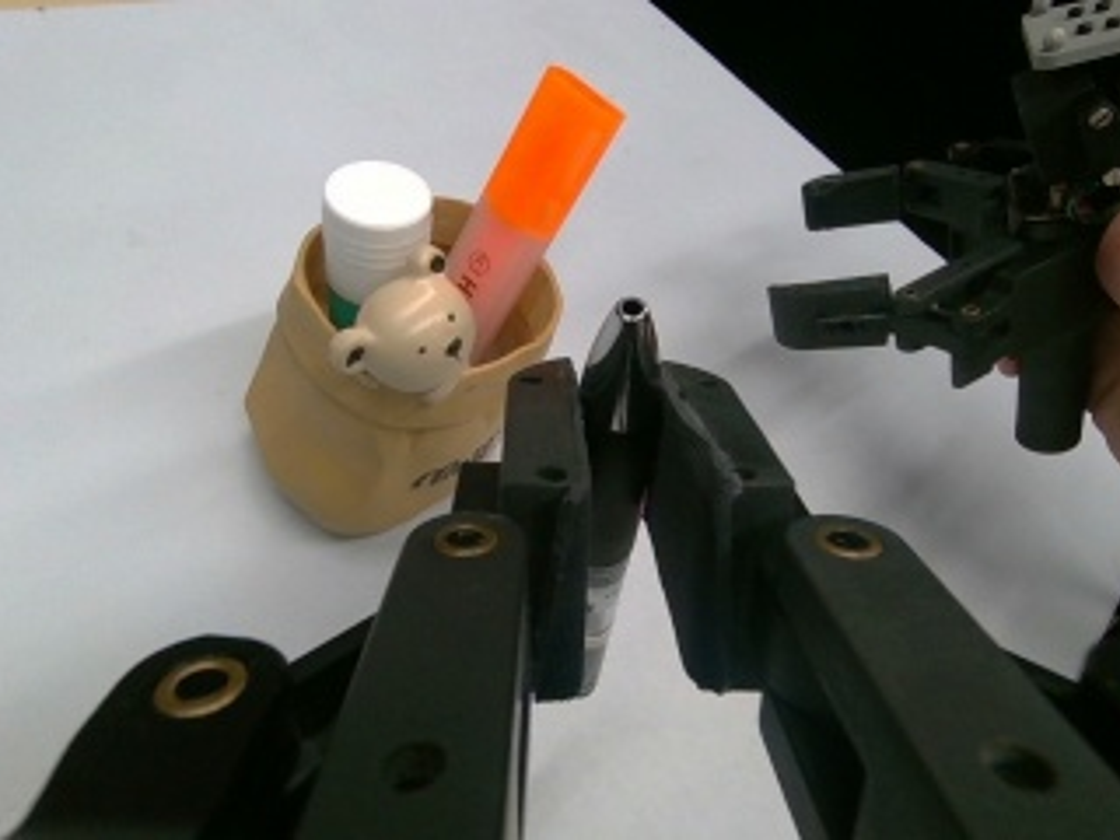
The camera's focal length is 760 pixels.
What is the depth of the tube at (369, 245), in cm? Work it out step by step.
Physical size ≈ 2.3 cm
Edges: (327, 245), (425, 245)
Size in pixels = 425 - 327 = 98 px
Distance from the camera = focal length × physical size / size in pixels = 760 × 2.3 / 98 = 17.8 cm
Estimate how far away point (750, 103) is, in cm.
52.1
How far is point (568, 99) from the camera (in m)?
0.198
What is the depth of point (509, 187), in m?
0.210
